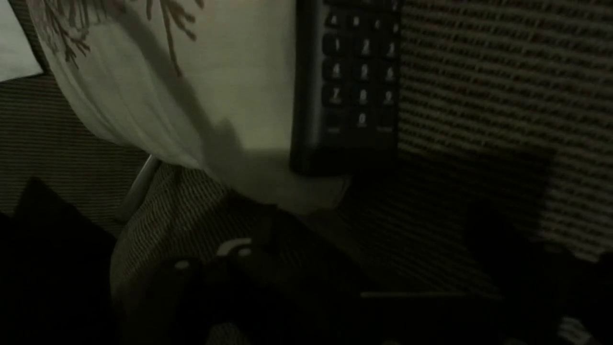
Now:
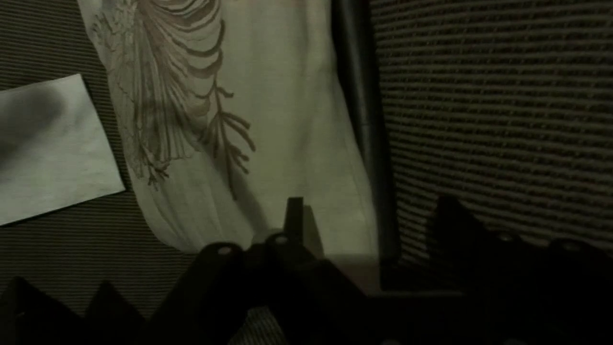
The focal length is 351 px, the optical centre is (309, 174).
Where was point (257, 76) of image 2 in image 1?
out of view
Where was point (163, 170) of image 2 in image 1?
[81, 41]
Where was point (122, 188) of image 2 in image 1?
[39, 70]
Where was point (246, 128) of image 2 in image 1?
out of view
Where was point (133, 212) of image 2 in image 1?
[57, 100]
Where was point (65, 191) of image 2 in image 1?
out of view
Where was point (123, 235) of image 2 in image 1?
[48, 127]
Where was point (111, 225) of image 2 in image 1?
[31, 115]
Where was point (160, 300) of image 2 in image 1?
[101, 198]
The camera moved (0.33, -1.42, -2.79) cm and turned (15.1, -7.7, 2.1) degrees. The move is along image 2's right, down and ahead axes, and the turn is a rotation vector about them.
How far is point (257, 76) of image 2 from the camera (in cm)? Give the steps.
Same point in image 1: out of view, so can't triangulate
Depth by eye: about 18.4 cm
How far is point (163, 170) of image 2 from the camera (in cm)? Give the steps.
Same point in image 1: (81, 41)
Lens distortion: small
Corrected for the turn = (81, 41) rotated by (-15.1, 7.7, -2.1) degrees = (151, 151)
Shift in y = 151 - 170 = -19 px
Pixels from centre = 151 - 174 = -23 px
Depth = (focal length * move down - pixels from centre * move ahead) / shift = (351 * (-1.42) - (-23) * (-2.79)) / (-19) = (-498.42 - 64.17) / (-19) = -562.59 / (-19) = 29.6 cm
